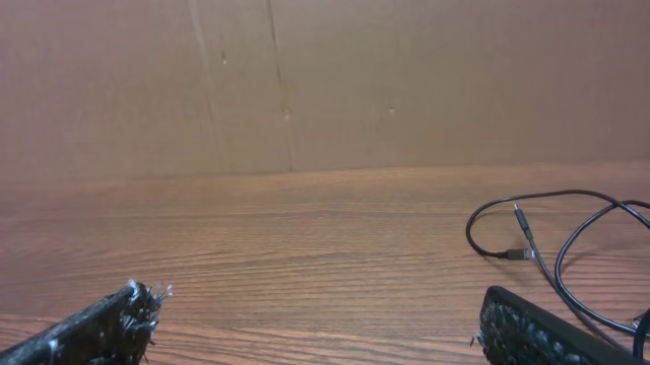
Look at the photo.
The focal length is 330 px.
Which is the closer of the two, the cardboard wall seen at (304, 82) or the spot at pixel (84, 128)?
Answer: cardboard wall seen at (304, 82)
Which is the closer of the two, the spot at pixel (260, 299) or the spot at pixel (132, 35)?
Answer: spot at pixel (260, 299)
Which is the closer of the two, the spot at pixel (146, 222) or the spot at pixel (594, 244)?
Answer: spot at pixel (594, 244)
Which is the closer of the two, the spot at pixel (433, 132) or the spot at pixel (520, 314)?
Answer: spot at pixel (520, 314)
